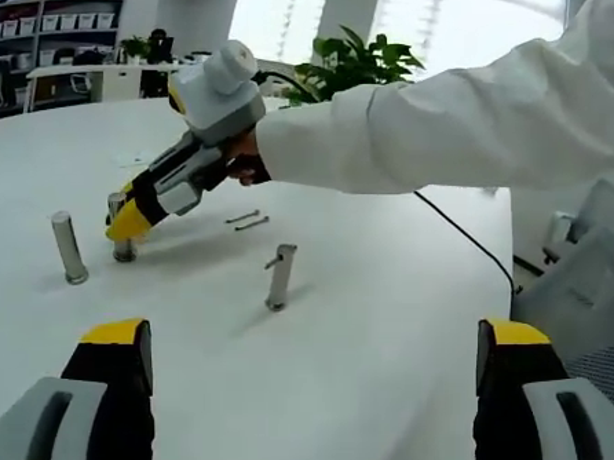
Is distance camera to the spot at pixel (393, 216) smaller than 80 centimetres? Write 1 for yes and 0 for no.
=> 1
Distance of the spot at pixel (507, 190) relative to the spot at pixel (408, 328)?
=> Looks like 88.1 centimetres.
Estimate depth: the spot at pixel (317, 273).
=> 30.5 centimetres or so.
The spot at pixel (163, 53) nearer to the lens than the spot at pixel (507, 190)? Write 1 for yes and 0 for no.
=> 0
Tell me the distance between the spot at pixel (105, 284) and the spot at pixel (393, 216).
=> I'd say 41.4 centimetres.
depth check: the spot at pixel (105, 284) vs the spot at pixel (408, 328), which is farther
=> The spot at pixel (408, 328) is the more distant one.
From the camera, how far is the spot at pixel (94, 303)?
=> That's 19.3 centimetres.
